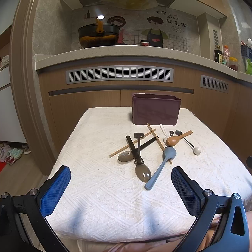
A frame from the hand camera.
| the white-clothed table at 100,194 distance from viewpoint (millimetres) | 193 |
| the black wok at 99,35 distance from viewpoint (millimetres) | 592 |
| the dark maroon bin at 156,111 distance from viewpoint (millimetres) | 429 |
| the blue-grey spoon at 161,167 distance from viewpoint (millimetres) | 246 |
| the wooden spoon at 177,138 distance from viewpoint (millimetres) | 343 |
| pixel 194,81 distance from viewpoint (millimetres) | 594 |
